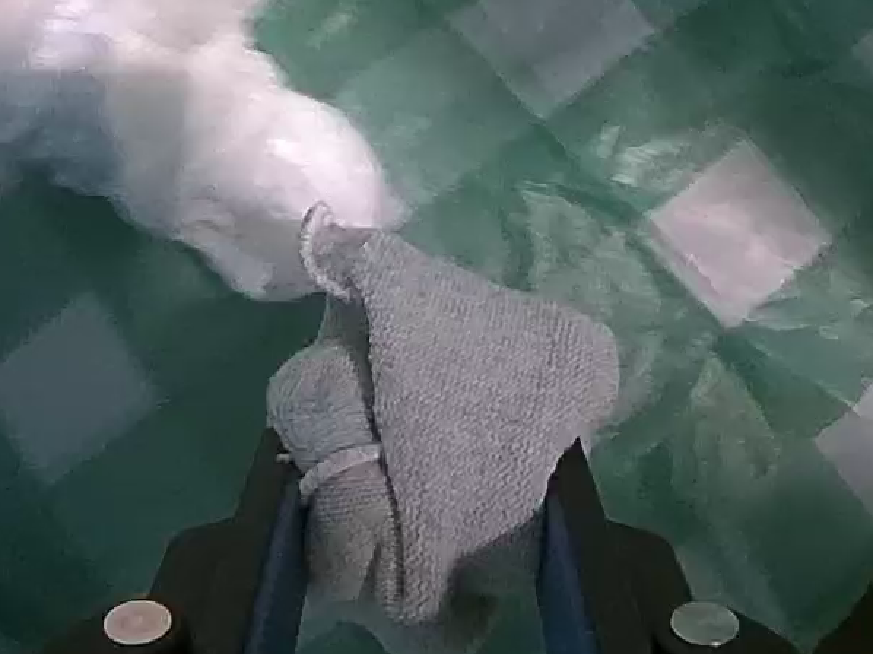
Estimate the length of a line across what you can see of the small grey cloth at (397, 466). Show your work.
Real size ≈ 4.4 cm
Edge pixels: (341, 602), (477, 276)
Size in the image = sqrt((477 - 341)^2 + (602 - 276)^2) = 353 px
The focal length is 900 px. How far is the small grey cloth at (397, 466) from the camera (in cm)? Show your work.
Distance = focal length * real size / size in the image = 900 * 4.4 / 353 = 11.2 cm
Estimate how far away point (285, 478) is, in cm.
10.1
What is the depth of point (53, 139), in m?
0.141
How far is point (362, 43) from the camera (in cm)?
18.0
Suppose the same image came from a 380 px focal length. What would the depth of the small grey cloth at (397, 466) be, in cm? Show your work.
Distance = focal length * real size / size in the image = 380 * 4.4 / 353 = 4.7 cm
